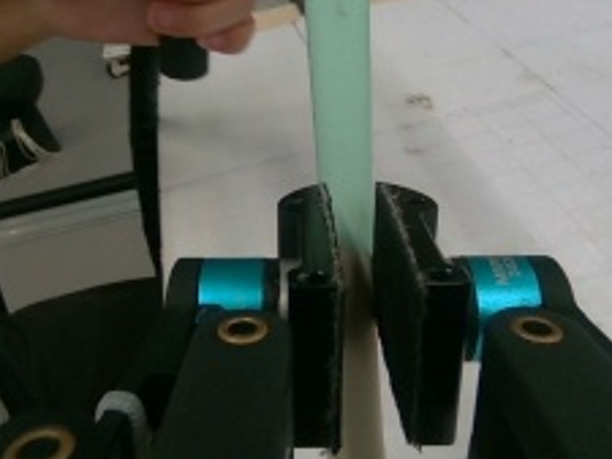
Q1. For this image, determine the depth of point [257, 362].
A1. 64 millimetres.

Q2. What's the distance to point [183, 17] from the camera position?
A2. 262 millimetres.

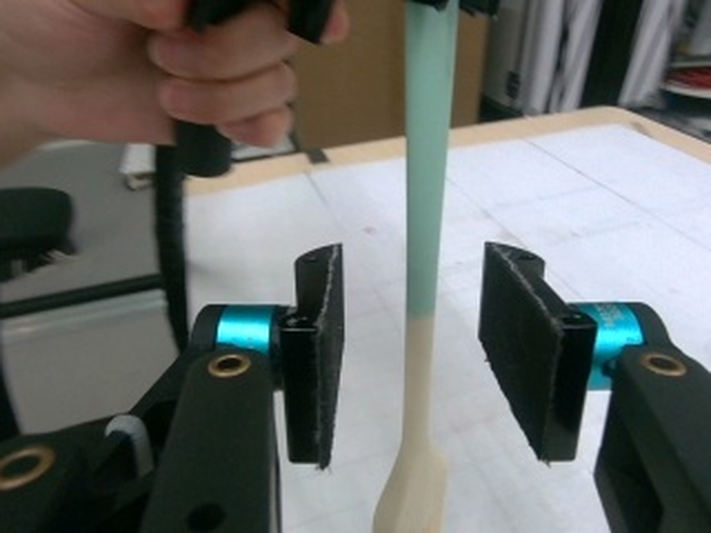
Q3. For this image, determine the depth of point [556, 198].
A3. 429 millimetres.

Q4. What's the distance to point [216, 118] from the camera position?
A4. 195 millimetres.

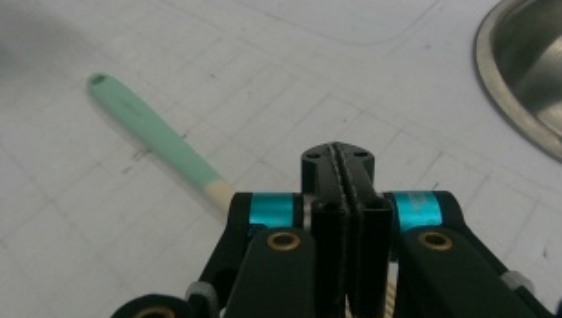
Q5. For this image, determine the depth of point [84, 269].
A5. 148 millimetres.

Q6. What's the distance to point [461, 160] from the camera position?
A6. 155 millimetres.

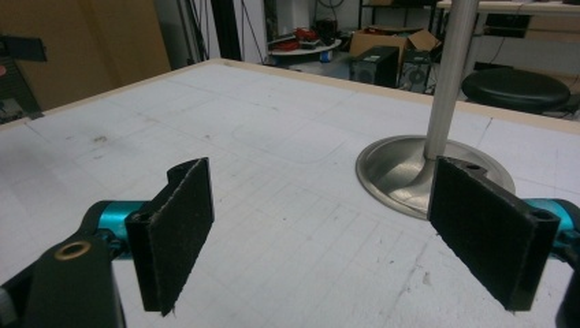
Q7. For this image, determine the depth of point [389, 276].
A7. 207 millimetres.

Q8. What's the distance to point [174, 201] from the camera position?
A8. 73 millimetres.

